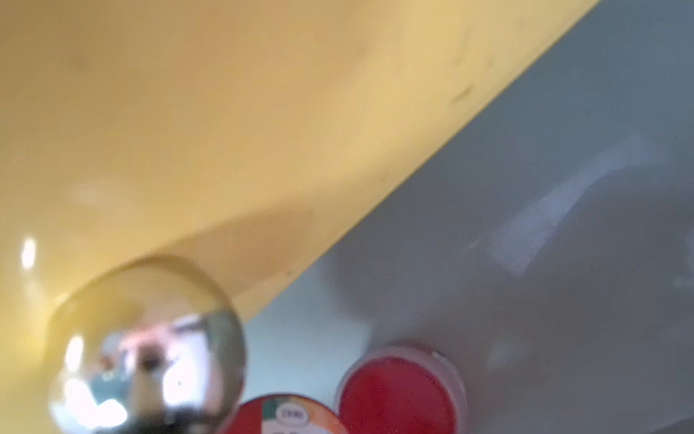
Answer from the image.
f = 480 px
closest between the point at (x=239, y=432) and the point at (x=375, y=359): The point at (x=239, y=432)
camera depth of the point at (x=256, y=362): 19.0 centimetres
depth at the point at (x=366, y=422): 13.1 centimetres
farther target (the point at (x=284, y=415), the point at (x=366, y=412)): The point at (x=366, y=412)
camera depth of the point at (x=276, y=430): 8.8 centimetres
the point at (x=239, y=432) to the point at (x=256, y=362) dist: 10.4 centimetres
